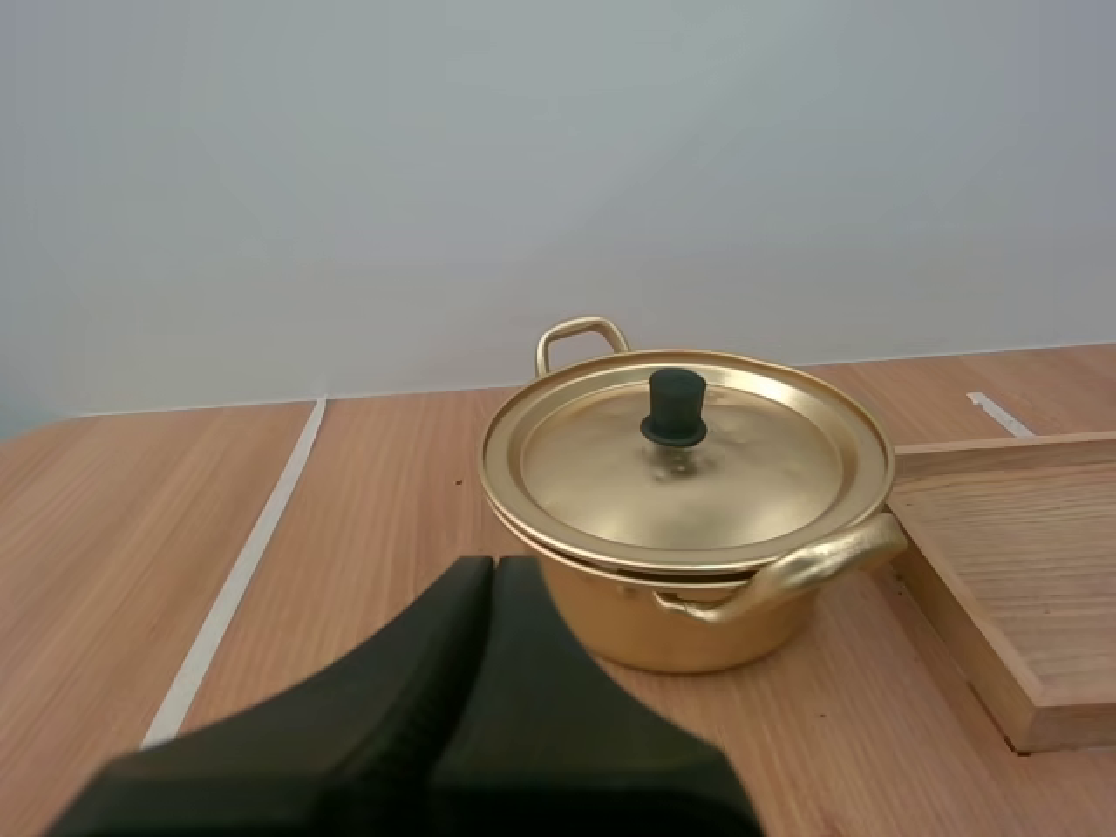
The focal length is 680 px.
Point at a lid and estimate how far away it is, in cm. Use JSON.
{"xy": [694, 462], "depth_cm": 26.6}
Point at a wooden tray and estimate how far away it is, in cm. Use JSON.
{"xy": [1008, 518], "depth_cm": 32.9}
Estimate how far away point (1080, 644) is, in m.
0.26
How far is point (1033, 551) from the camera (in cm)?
30.9
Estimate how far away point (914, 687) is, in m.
0.26
